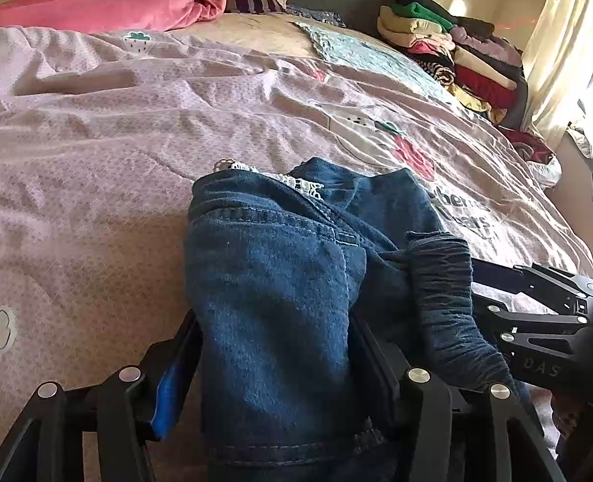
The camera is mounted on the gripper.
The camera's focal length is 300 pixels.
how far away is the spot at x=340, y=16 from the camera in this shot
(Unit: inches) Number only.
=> 58.1
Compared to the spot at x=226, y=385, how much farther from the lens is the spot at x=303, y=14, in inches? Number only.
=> 48.6
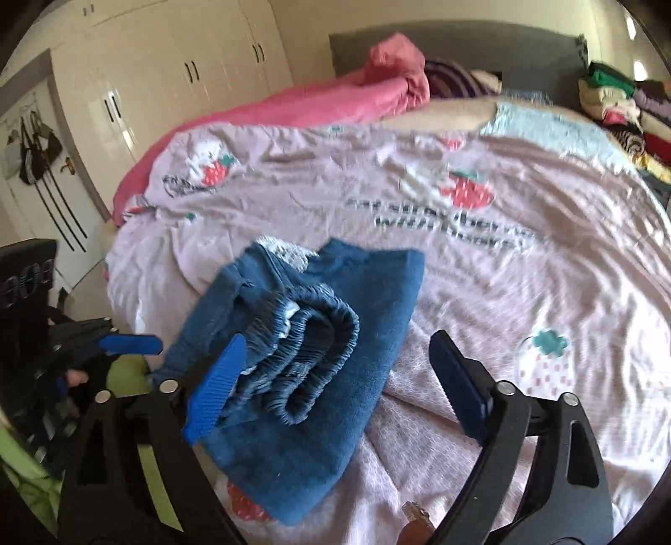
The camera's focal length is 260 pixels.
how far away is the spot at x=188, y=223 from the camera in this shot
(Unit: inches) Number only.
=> 18.0
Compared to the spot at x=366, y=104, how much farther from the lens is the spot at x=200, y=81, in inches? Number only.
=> 34.4
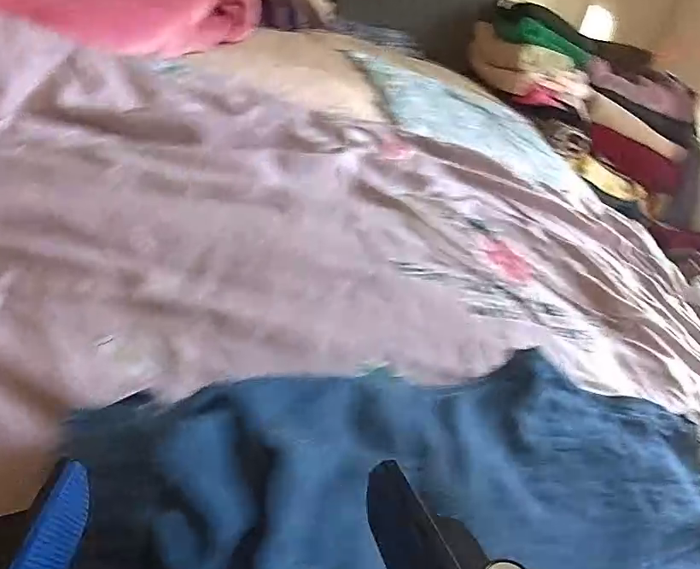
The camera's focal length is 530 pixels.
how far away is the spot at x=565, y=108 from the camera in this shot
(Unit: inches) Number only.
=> 67.7
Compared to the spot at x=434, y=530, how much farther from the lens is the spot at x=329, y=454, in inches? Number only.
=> 5.7
